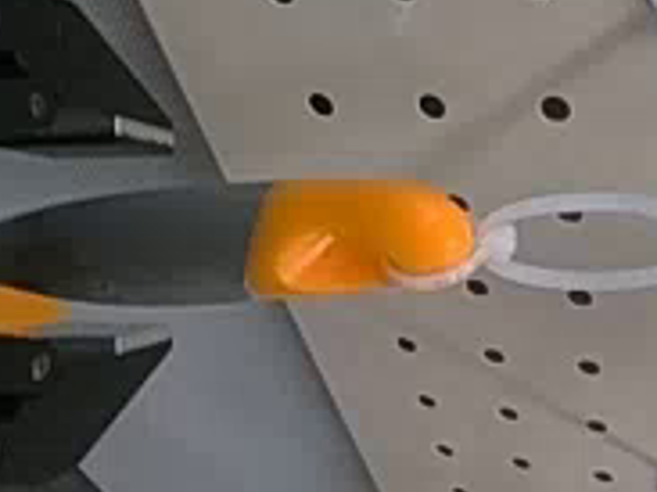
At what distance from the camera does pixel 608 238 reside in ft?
0.585

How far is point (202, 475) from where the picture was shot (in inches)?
18.19

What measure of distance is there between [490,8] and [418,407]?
6.00 inches

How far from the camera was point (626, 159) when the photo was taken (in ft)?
0.528

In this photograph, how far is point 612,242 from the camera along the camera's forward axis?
0.178 meters

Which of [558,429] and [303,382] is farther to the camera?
[303,382]

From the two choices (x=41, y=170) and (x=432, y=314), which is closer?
(x=432, y=314)

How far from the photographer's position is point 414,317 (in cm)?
23.2

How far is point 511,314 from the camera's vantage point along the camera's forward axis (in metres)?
0.212

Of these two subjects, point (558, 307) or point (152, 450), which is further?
point (152, 450)

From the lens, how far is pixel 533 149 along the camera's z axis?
170 mm

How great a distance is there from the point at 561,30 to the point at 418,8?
30 millimetres

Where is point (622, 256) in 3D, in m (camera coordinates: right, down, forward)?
(0.071, 0.003, 0.180)

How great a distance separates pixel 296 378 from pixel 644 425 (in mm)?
160

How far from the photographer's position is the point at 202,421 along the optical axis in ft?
1.343

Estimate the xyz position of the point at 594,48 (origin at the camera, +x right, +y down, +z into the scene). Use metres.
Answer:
(0.052, -0.039, 0.147)

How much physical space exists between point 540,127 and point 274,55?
0.209 feet

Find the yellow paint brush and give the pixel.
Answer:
[159,246]
